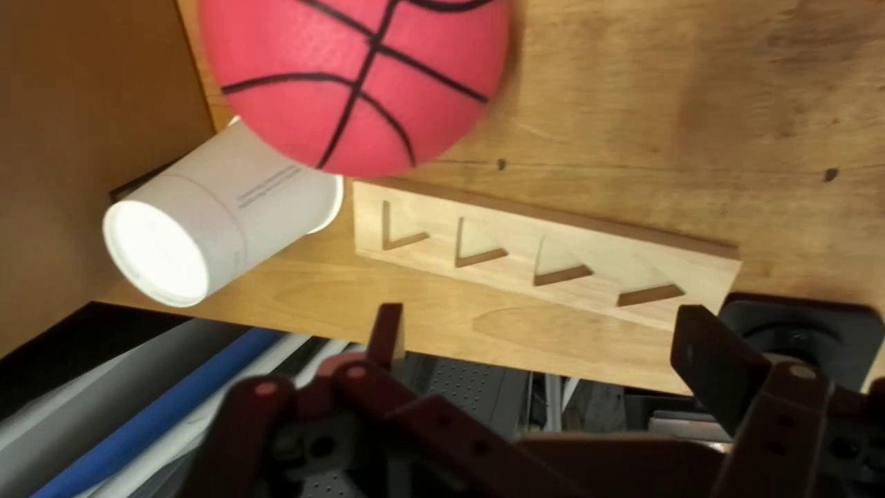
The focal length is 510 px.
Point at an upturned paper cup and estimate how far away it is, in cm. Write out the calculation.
Position in the image: (221, 207)
Edges: (184, 156), (258, 264)
Span in pixels = √((258 − 184)² + (264 − 156)²) = 131 px
True span ≈ 6.6 cm
Depth = focal length × true span / span in pixels = 510 × 6.6 / 131 = 25.7 cm
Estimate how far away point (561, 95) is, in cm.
25.0
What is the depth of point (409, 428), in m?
0.09
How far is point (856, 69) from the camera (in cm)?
20.7
